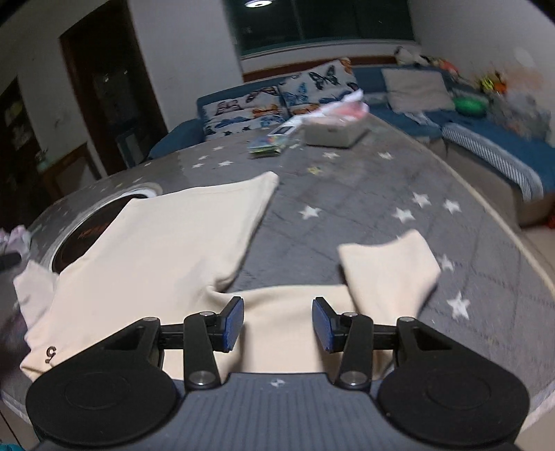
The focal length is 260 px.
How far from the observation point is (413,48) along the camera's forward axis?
6.529 ft

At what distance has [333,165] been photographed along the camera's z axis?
35.4cm

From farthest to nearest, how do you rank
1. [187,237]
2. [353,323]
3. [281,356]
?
[187,237]
[281,356]
[353,323]

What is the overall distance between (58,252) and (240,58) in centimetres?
241.1

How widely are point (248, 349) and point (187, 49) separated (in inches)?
91.86

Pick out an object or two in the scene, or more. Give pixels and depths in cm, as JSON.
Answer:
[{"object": "shirt", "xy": [167, 235], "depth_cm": 29.3}, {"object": "box", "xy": [335, 133], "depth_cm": 38.7}, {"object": "table", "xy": [347, 180], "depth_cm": 31.3}]

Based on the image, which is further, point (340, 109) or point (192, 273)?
point (340, 109)

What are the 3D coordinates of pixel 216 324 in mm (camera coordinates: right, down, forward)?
(-24, 33, 96)

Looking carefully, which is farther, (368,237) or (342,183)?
(342,183)

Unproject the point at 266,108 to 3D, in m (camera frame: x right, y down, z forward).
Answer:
(-0.077, -0.982, 1.746)

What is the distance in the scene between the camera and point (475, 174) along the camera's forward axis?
1109mm

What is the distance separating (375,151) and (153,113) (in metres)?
2.273

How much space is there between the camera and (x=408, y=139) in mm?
385

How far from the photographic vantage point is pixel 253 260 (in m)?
0.234

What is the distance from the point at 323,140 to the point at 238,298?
35.7 cm

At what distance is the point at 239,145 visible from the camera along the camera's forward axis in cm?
53.0

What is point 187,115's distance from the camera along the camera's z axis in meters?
1.983

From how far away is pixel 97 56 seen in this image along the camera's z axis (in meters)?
1.849
